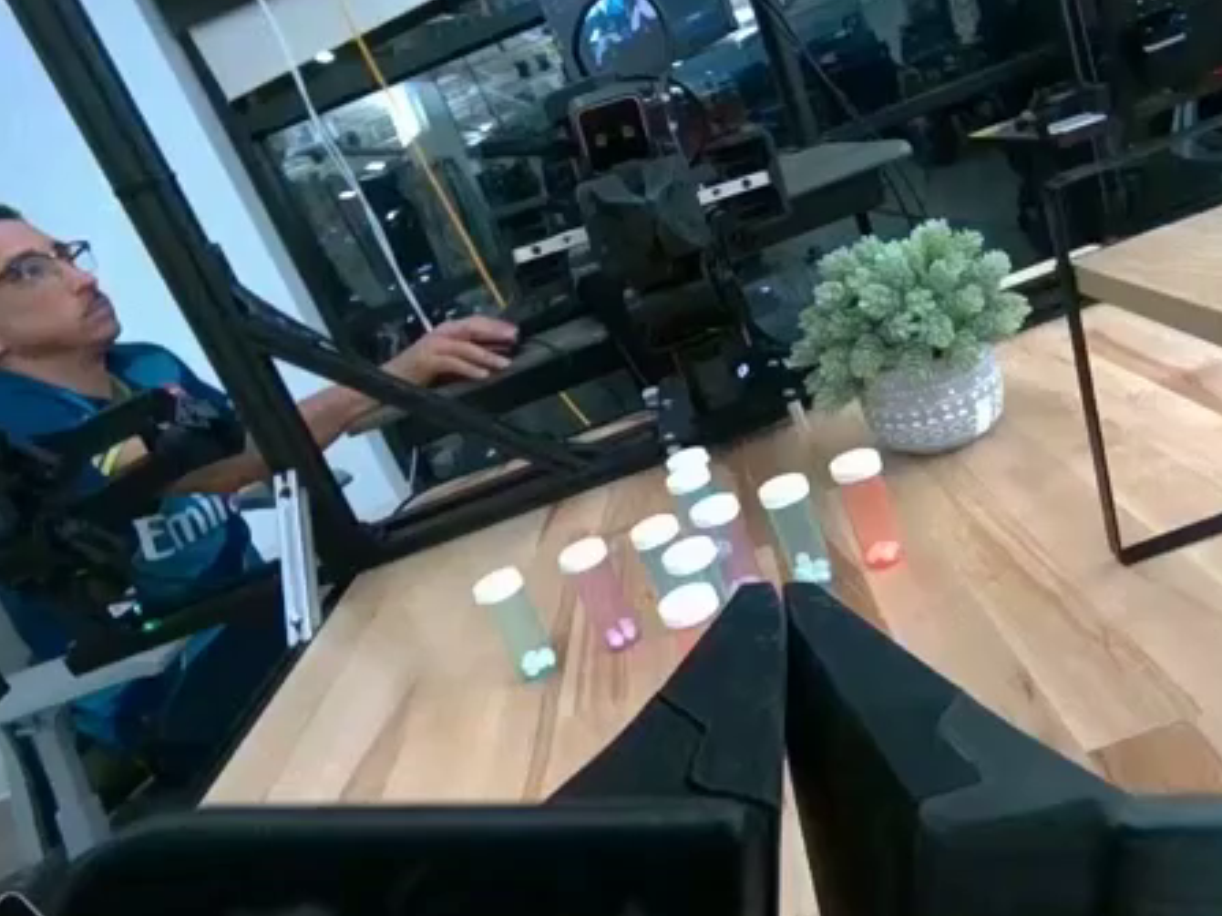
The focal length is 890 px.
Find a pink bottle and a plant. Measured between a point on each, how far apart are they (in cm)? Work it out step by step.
Pink bottle: pixel (589, 570), depth ≈ 48.0 cm
Plant: pixel (911, 313), depth ≈ 52.7 cm
Difference across the image ≈ 23.6 cm
Depth difference = 52.7 − 48.0 = 4.7 cm
Straight-line distance = √(difference across the image² + depth difference²) = √(23.6² + 4.7²) = 24.1 cm
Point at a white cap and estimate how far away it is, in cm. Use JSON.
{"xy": [857, 466], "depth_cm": 46.5}
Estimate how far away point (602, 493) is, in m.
0.745
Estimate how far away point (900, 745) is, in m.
0.066
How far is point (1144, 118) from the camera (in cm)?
218.0
